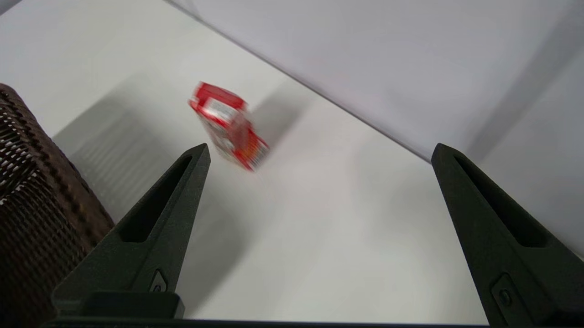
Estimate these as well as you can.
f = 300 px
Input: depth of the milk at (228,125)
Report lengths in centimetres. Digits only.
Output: 24.0
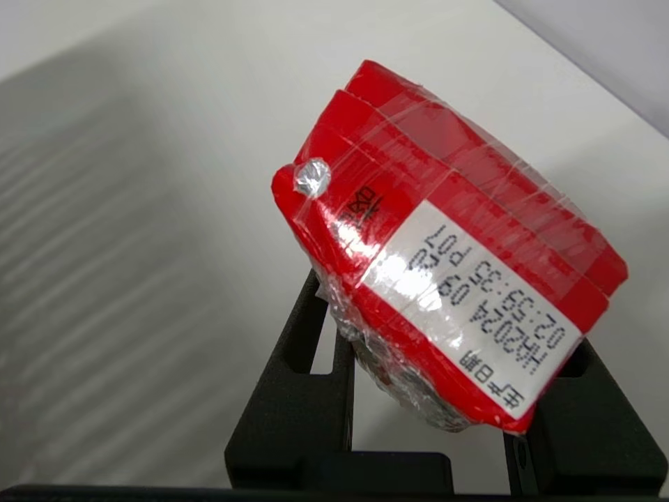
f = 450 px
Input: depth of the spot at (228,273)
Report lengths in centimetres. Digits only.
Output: 17.0
